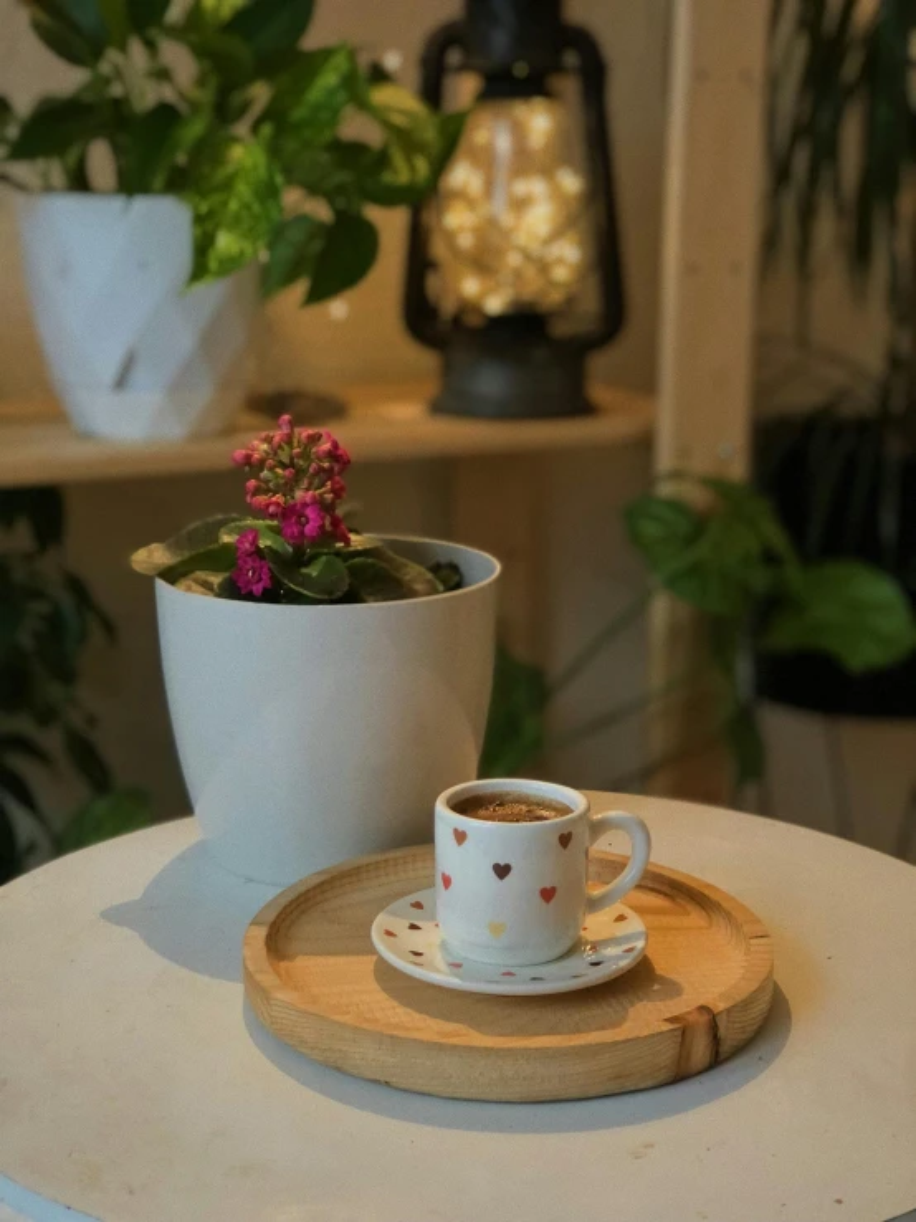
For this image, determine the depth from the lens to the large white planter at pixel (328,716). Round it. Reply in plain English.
The depth is 1.09 m.
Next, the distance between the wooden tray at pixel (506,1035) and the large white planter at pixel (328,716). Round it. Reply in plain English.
That's roughly 0.20 m.
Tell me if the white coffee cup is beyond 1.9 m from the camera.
No
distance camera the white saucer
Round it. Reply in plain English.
0.99 m from the camera.
